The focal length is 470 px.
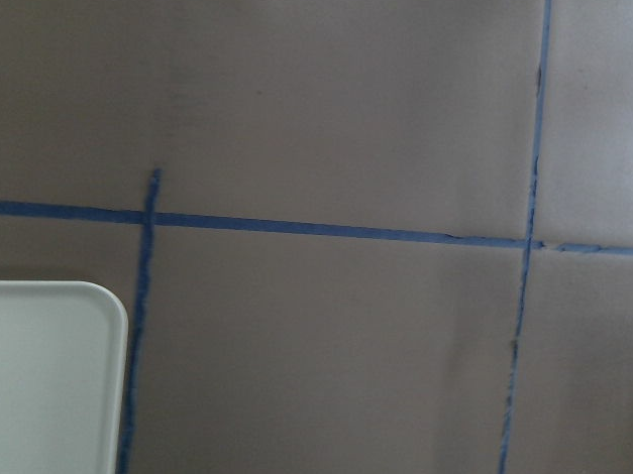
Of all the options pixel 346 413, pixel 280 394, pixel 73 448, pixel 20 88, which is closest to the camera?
pixel 20 88

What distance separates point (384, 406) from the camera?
0.46 metres

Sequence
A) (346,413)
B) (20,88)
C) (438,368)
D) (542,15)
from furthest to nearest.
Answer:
1. (542,15)
2. (438,368)
3. (346,413)
4. (20,88)

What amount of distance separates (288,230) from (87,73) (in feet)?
0.63

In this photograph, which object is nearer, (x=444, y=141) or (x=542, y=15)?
(x=444, y=141)

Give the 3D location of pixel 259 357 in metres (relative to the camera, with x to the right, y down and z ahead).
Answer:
(-0.048, 0.104, 0.403)

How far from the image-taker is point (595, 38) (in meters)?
0.55

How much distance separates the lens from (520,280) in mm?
523

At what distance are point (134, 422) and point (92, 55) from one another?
0.905 feet

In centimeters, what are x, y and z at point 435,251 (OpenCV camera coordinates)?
(12.0, 1.5, 47.3)

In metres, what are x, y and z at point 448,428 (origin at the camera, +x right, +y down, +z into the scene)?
(0.139, 0.201, 0.493)

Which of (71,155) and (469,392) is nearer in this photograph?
(71,155)

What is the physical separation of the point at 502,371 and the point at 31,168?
48.9 cm

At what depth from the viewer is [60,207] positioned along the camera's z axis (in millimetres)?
334

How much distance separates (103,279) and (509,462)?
1.562 ft

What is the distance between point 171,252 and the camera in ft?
1.21

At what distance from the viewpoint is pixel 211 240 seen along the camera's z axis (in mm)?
380

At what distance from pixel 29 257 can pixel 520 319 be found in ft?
1.58

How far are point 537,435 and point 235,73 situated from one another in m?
0.52

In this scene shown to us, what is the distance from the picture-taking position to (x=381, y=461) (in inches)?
18.11

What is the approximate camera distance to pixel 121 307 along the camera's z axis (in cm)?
34.8

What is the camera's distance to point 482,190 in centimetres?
49.3

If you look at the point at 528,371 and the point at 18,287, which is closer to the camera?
the point at 18,287
